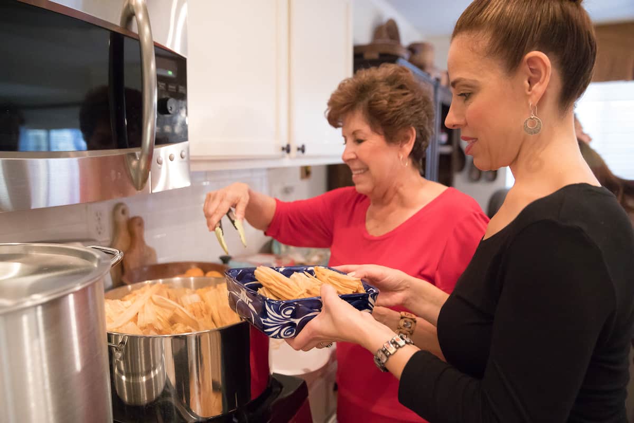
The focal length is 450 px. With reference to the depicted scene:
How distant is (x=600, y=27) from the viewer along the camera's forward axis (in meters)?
3.84

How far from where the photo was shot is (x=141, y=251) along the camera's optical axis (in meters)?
1.47

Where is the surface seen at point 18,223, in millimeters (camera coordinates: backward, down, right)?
(-1122, 30, -741)

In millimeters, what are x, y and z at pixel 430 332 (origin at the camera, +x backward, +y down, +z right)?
(-1068, 285, 269)

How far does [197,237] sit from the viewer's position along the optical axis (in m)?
1.82

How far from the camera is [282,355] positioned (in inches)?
54.7

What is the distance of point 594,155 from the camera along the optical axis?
3.16 meters

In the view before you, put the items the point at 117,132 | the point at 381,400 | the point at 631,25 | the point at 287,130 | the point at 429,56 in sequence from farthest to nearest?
the point at 631,25 → the point at 429,56 → the point at 287,130 → the point at 381,400 → the point at 117,132

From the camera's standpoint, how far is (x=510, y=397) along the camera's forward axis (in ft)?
1.98

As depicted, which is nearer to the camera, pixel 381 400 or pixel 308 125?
pixel 381 400

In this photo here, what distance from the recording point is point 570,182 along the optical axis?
64cm

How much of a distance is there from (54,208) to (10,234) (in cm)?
14

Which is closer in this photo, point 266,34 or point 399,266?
point 399,266

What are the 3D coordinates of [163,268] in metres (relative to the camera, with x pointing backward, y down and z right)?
(-1.42, 0.18, -0.48)

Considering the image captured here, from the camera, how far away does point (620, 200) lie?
278cm

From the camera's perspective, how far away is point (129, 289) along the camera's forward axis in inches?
42.9

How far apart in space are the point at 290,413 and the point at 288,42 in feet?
4.23

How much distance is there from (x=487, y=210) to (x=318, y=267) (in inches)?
142

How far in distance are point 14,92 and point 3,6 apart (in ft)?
0.36

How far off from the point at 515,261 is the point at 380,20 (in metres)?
2.88

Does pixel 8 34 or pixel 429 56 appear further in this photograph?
pixel 429 56

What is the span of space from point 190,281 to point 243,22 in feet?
2.74

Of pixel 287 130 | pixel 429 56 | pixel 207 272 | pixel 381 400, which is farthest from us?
pixel 429 56
